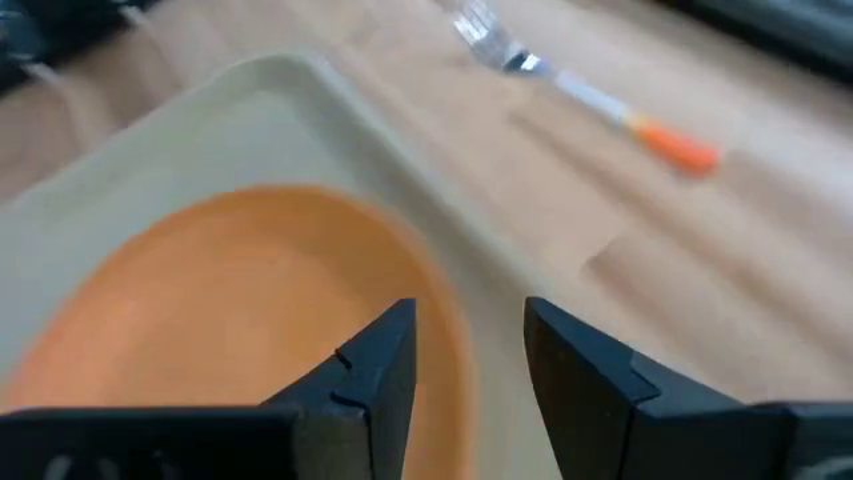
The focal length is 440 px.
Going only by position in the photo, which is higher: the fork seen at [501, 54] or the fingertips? The fork seen at [501, 54]
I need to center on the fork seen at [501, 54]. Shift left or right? Right
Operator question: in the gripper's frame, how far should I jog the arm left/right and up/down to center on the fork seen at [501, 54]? 3.9 cm right, then 7.3 cm up
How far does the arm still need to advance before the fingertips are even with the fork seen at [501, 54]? 25.4 cm
